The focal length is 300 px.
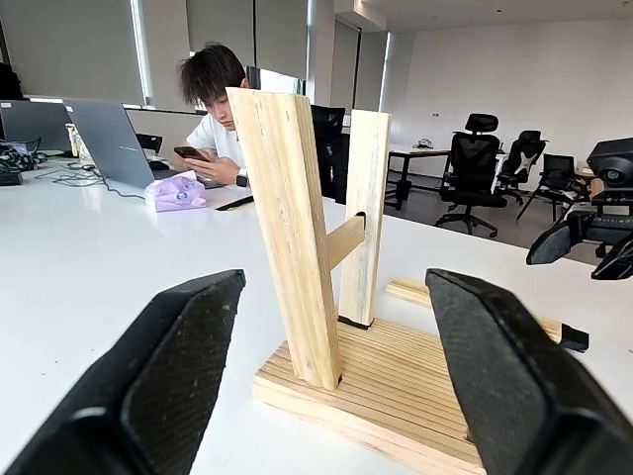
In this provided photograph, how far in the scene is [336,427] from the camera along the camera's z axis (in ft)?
0.747

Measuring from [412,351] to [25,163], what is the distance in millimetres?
1160

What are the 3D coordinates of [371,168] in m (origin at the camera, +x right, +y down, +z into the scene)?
(0.041, -0.080, 0.270)

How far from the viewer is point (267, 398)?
243mm

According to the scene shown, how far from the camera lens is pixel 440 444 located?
0.672ft

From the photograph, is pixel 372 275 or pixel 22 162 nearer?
pixel 372 275

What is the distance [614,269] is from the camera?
0.240 metres

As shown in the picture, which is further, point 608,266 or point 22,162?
point 22,162

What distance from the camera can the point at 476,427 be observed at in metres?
0.070

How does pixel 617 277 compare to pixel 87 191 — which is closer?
pixel 617 277

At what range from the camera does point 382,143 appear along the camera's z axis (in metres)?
0.261

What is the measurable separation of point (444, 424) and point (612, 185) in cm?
23.8

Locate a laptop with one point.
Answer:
[103, 140]

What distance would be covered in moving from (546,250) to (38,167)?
4.088ft

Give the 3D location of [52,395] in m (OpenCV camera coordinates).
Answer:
(-0.209, 0.106, 0.227)

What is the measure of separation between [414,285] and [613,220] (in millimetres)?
221

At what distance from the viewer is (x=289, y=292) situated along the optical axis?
0.194 meters

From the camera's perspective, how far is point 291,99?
0.139 meters
